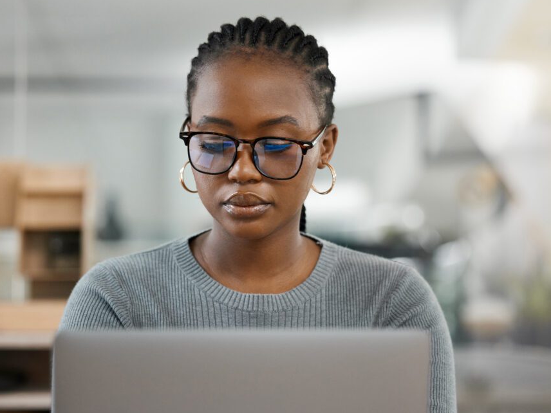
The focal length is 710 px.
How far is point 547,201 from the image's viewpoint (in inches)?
140

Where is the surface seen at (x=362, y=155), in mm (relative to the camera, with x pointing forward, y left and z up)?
(3396, -413, 243)

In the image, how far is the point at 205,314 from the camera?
103 cm

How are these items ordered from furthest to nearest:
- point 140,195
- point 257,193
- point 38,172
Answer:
point 140,195 → point 38,172 → point 257,193

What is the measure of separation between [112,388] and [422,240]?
2972 millimetres

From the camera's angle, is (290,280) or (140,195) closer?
(290,280)

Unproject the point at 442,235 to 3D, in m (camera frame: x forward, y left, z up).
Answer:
(3.47, -0.81, -0.14)

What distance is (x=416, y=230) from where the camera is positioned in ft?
11.3

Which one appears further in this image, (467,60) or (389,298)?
(467,60)

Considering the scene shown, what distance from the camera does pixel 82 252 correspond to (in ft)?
8.30

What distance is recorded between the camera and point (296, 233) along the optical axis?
1.10 meters

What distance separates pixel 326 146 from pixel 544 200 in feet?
8.98

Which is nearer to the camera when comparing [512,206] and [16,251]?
[16,251]

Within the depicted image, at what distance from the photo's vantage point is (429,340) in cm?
65

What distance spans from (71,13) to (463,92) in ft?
6.24

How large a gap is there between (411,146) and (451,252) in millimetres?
550

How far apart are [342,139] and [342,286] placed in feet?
7.67

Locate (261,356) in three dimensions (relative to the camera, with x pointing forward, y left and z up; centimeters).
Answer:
(61, 1, -13)

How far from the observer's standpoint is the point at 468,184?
3.52m

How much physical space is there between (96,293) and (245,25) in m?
0.44

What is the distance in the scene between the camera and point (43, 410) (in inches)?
94.1

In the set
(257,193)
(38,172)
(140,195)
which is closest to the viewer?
(257,193)

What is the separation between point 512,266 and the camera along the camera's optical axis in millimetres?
3507
